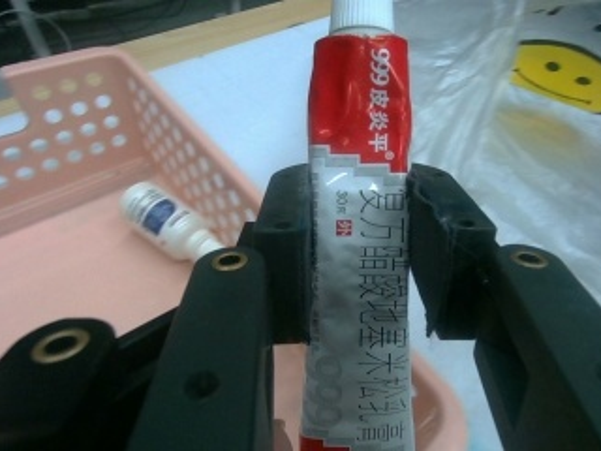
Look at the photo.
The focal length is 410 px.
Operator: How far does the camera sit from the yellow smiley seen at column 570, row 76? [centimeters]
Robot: Around 41.0cm.
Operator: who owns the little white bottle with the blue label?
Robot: can't tell from the photo
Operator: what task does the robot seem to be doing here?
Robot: It seems to be picking or placing a tube of ointment at a pink basket.
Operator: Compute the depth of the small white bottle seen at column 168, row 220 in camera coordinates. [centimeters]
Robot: Around 24.6cm.
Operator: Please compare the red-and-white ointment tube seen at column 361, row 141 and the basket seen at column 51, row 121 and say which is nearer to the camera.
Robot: The red-and-white ointment tube.
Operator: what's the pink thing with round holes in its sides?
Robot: a plastic basket
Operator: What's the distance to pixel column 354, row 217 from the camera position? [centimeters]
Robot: Around 9.7cm.
